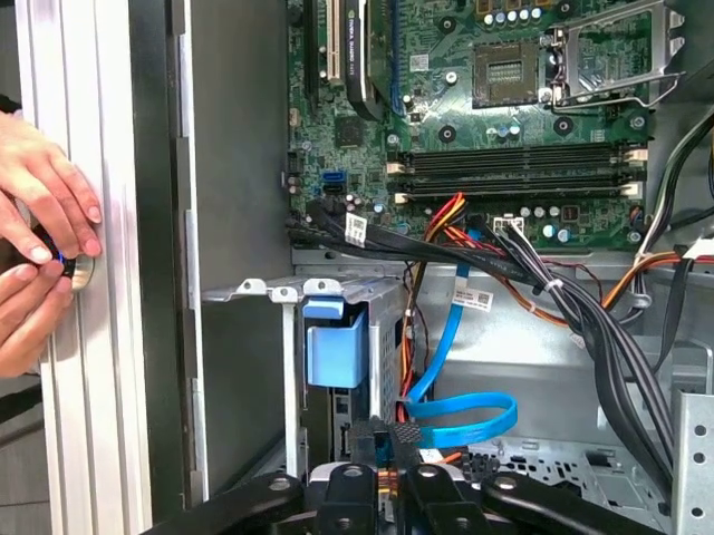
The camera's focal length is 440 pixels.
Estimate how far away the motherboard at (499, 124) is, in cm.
29.7
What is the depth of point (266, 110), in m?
0.30
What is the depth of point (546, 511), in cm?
9.8
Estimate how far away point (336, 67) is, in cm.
31.3
